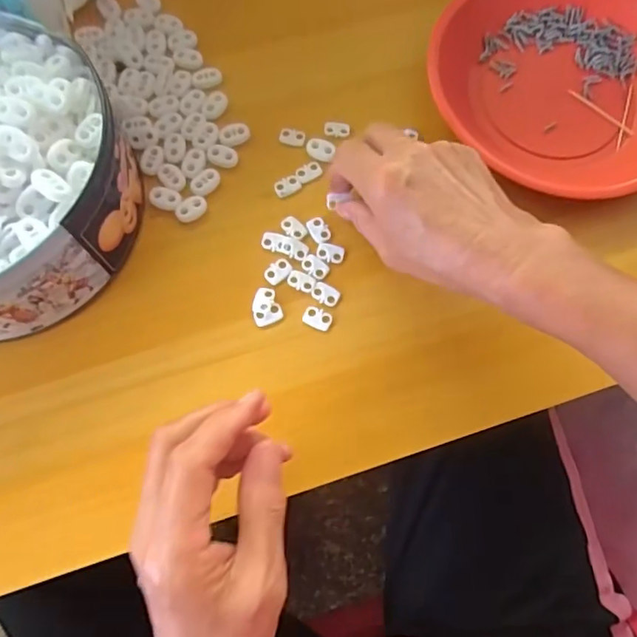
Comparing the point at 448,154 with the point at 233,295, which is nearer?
the point at 448,154

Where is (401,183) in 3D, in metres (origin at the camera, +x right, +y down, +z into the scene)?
(0.046, -0.074, 0.294)

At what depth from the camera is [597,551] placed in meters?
0.40

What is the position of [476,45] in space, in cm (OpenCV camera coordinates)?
(12.2, -21.1, 41.3)

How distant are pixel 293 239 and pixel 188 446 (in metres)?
0.17

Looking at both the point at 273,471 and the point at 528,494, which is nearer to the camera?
the point at 273,471

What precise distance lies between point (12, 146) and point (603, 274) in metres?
0.32

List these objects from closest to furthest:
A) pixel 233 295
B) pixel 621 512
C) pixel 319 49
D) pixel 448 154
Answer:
1. pixel 448 154
2. pixel 233 295
3. pixel 319 49
4. pixel 621 512

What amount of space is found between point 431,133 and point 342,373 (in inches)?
7.51

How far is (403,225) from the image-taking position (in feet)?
0.99

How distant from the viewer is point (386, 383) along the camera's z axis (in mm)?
341

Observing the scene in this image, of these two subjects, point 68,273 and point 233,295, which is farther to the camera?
point 233,295

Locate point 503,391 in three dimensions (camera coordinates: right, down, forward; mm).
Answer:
(114, 45, 330)

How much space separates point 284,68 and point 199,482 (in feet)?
1.08

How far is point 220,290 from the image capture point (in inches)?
14.12

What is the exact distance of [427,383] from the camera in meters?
0.34

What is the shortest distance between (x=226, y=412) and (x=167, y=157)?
214 millimetres

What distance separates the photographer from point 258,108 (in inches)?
15.67

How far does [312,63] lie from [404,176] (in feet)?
0.63

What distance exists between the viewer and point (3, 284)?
28.9 centimetres

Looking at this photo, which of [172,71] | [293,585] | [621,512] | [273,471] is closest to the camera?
[273,471]

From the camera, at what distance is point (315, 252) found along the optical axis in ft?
1.20

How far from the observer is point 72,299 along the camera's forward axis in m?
0.34
